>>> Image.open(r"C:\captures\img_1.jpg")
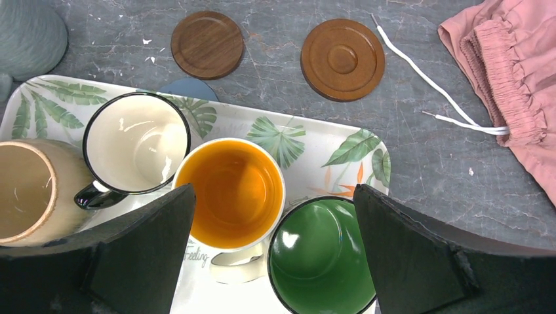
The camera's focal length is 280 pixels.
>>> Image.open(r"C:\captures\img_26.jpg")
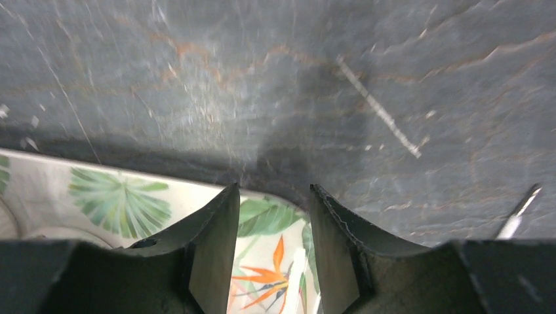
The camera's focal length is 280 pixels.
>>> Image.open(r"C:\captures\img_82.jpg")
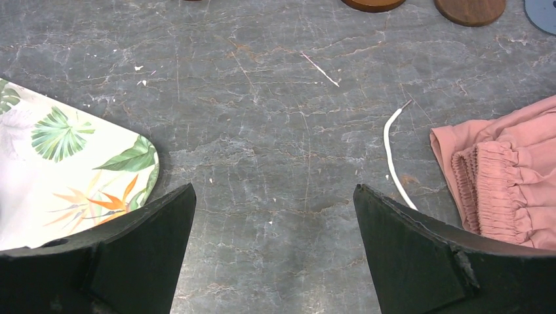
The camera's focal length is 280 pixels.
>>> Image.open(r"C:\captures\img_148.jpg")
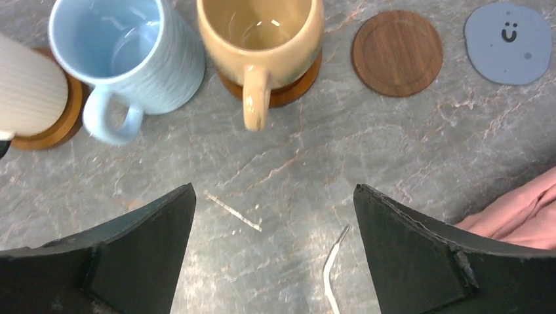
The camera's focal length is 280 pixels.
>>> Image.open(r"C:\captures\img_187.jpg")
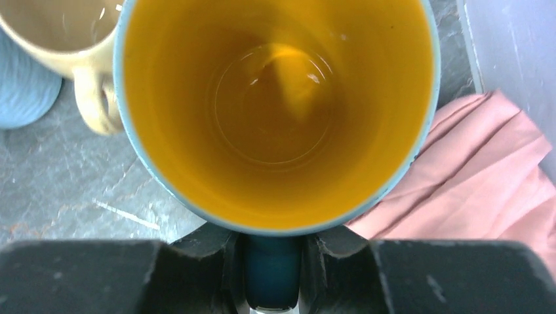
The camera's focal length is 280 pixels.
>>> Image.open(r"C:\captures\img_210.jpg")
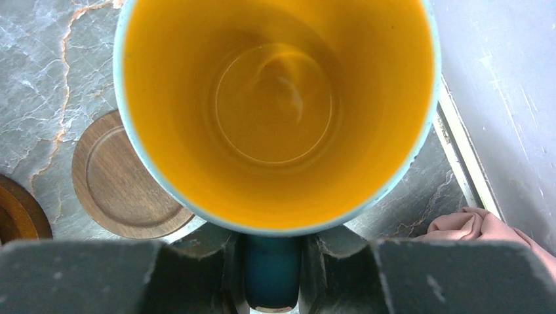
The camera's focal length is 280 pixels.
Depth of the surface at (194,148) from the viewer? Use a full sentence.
The camera's distance to the surface at (194,148) comes out to 4.2 in.
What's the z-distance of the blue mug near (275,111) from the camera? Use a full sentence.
From the lens, the blue mug near (275,111) is about 5.8 in away.
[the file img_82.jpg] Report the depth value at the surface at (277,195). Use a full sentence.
Measured from the camera, the surface at (277,195) is 11.9 in away.
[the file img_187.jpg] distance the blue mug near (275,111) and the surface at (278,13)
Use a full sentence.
The vector from the blue mug near (275,111) to the surface at (278,13) has a length of 2.0 in.
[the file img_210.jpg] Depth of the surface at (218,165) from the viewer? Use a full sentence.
Seen from the camera, the surface at (218,165) lies at a depth of 4.6 in.
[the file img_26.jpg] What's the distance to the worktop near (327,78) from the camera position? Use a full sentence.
From the lens, the worktop near (327,78) is about 5.6 in away.
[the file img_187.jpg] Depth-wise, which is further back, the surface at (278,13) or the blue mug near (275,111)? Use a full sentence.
Of the surface at (278,13) and the blue mug near (275,111), the more distant from the viewpoint is the blue mug near (275,111).
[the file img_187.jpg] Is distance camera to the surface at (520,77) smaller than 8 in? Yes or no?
no
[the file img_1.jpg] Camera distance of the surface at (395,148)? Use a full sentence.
Relative to the camera, the surface at (395,148) sits at a depth of 14.4 in.
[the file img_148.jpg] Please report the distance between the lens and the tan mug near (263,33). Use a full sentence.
In camera coordinates, the tan mug near (263,33) has a depth of 11.2 in.
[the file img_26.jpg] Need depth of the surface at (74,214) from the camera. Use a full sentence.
The photo places the surface at (74,214) at a depth of 8.2 in.
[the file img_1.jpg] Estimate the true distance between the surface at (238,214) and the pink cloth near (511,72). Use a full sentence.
In the real scene, the surface at (238,214) and the pink cloth near (511,72) are separated by 14.7 in, point to point.
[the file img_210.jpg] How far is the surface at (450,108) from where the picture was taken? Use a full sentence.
The camera depth at the surface at (450,108) is 9.1 in.
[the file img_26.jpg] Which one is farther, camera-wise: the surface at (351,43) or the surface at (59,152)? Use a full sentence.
Checking the surface at (351,43) against the surface at (59,152), the farther from the camera turns out to be the surface at (59,152).
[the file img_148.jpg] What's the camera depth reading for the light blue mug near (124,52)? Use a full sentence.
The light blue mug near (124,52) lies at roughly 11.4 in from the camera.
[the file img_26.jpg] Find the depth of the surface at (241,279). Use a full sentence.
The surface at (241,279) has a depth from the camera of 8.1 in.
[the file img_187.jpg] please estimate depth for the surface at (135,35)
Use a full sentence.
The estimated depth of the surface at (135,35) from the camera is 2.8 in.
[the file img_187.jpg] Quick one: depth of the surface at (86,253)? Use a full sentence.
The distance from the camera to the surface at (86,253) is 1.3 in.
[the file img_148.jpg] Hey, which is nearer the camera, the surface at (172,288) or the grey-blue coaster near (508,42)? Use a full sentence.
Of the surface at (172,288) and the grey-blue coaster near (508,42), the camera is closer to the surface at (172,288).
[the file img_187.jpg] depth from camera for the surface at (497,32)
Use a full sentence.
The camera sees the surface at (497,32) at a depth of 11.9 in.
